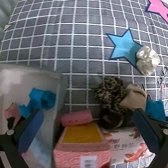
[request] Depth to the spot at pixel (149, 79), please.
a. 27.3 cm
b. 19.2 cm
[reply] a
[request] Quick one: depth of the pink roll seen at (76, 117)?
a. 6.8 cm
b. 12.3 cm
c. 22.3 cm
d. 3.8 cm
[reply] c
[request] In this picture, how far from the camera is the pink box seen at (82, 153)?
a. 11.3 cm
b. 5.4 cm
[reply] a
[request] What's the distance from my viewpoint to the blue cloth seen at (42, 101)?
a. 20.2 cm
b. 13.8 cm
[reply] a
[request] Estimate how far from the lens the spot at pixel (80, 90) is.
a. 6.0 cm
b. 2.9 cm
c. 12.7 cm
d. 26.6 cm
[reply] d
[request] How far off is the spot at pixel (93, 82) from whoever took this picture?
a. 12.6 cm
b. 121.4 cm
c. 26.9 cm
d. 57.1 cm
[reply] c
[request] So how far away from us is the spot at pixel (42, 86) in this picture?
a. 26.1 cm
b. 44.4 cm
[reply] a
[request] What's the straight distance from the blue cloth seen at (42, 101) over to the pink box seen at (82, 153)?
a. 24.5 cm
b. 46.0 cm
c. 13.1 cm
d. 86.3 cm
[reply] c
